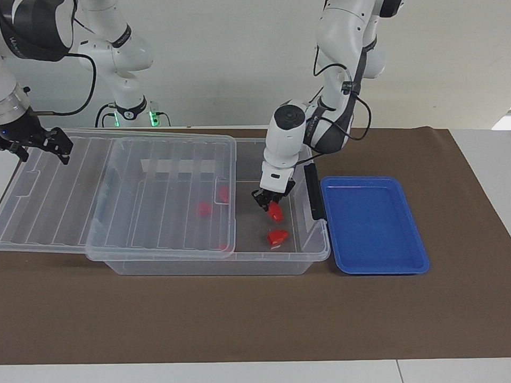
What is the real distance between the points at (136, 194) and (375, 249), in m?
0.699
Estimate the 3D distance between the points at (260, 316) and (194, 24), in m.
1.336
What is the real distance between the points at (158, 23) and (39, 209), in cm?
111.2
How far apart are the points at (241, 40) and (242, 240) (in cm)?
110.0
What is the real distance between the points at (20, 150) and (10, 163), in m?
0.515
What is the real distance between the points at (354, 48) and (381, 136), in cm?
57.3
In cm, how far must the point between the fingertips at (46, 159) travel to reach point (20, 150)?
5.1
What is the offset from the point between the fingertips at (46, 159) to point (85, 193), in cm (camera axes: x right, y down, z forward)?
3.7, 7.8, 11.4
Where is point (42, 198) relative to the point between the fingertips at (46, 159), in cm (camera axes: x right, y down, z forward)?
-6.7, 9.0, 10.0
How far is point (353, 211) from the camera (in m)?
1.036
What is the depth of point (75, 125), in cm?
200.5
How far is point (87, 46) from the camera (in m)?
1.079
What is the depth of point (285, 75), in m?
1.780
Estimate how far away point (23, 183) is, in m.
0.859
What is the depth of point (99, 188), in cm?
85.8
